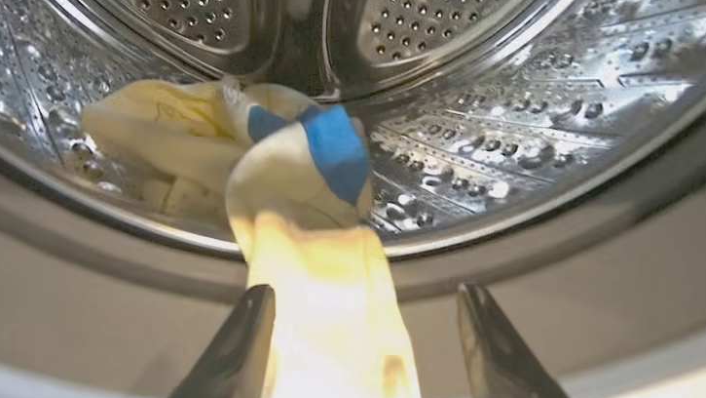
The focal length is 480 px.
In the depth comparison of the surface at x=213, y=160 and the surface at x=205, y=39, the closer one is the surface at x=213, y=160.
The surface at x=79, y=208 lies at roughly 201 millimetres from the camera.
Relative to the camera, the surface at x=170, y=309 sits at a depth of 189 millimetres.
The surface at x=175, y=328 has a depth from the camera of 184 millimetres.
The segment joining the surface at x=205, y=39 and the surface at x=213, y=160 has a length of 184 millimetres.
